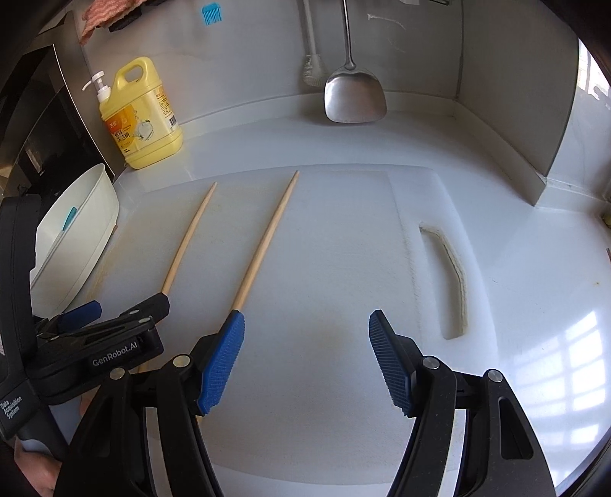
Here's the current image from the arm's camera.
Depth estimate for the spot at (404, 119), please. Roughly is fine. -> approximately 32 cm
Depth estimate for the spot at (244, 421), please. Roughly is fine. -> approximately 11 cm
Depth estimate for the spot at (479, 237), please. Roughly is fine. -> approximately 18 cm
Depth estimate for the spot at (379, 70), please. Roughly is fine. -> approximately 30 cm
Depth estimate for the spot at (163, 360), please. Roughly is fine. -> approximately 14 cm
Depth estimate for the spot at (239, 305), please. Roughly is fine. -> approximately 16 cm
